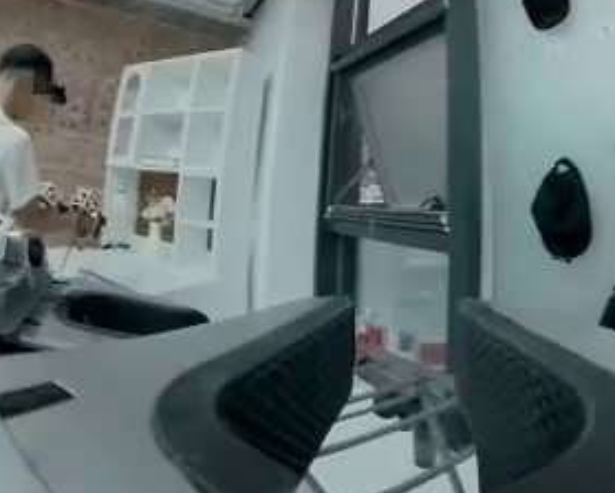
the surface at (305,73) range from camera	1.55 m
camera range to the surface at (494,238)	0.88 m
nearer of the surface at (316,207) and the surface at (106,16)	The surface at (316,207)
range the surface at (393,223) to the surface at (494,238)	0.39 m
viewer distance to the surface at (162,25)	2.14 m
